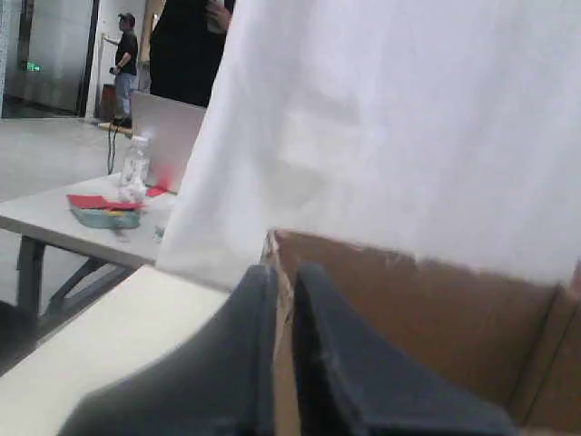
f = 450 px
What's the camera's distance to the white cloth at pixel (391, 117)? Measure in centimetres. Roughly is fine. Reply in plain English.
Seen from the camera, the white cloth at pixel (391, 117) lies at a depth of 64 cm.
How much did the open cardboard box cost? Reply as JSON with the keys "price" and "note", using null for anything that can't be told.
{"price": null, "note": "The photo doesn't show what the box cost."}
need distance the white cloth at pixel (391, 117) to the spot at (387, 241)
Measure in centimetres. Roughly is fine. Reply in plain English.
The distance from the white cloth at pixel (391, 117) to the spot at (387, 241) is 18 cm.
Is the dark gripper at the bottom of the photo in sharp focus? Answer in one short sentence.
No, the dark gripper at the bottom looks blurry.
From where the camera stands, is the spot at (408, 215) or the spot at (146, 119) closer? Reply in plain English.
From the camera's viewpoint, the closer of the spot at (408, 215) and the spot at (146, 119) is the spot at (408, 215).
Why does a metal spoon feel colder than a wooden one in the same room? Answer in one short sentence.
Metal conducts heat away from your hand faster than wood does.
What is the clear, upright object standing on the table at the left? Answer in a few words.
A clear plastic bottle
